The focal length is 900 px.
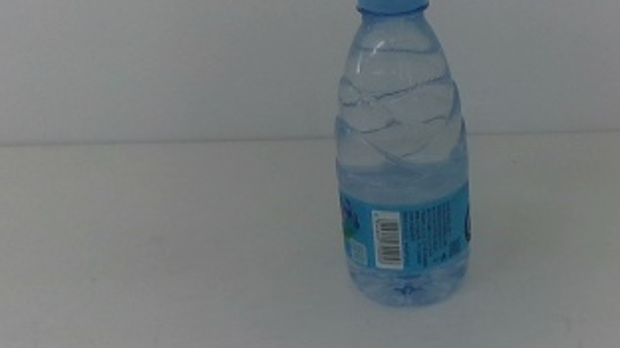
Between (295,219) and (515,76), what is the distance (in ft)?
0.66

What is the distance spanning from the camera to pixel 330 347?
439 mm

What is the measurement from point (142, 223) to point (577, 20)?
320 millimetres

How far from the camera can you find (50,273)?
0.52 meters

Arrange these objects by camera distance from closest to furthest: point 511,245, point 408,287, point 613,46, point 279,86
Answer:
point 408,287 < point 511,245 < point 613,46 < point 279,86

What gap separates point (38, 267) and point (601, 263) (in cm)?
31.5

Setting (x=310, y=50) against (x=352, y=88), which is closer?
(x=352, y=88)

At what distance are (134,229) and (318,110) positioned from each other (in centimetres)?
17.3

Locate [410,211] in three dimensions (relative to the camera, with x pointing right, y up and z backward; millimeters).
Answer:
(47, -18, -423)

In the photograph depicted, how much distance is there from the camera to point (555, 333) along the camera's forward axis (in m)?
0.43

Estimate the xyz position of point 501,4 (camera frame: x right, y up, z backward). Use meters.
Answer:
(0.131, 0.116, -0.611)

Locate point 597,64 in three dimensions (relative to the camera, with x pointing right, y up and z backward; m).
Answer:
(0.203, 0.078, -0.622)

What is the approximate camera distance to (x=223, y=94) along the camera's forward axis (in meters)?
0.67

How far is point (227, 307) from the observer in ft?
1.57

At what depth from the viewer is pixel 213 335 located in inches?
17.94

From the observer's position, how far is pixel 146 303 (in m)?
0.49

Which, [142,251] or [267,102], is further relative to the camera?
[267,102]

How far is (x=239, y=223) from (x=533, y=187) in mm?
188

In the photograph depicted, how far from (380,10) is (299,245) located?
0.17m

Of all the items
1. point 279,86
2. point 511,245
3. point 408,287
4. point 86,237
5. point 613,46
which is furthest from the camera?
point 279,86

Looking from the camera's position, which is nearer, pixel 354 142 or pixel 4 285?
pixel 354 142

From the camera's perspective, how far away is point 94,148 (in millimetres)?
687

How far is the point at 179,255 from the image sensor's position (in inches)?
20.86
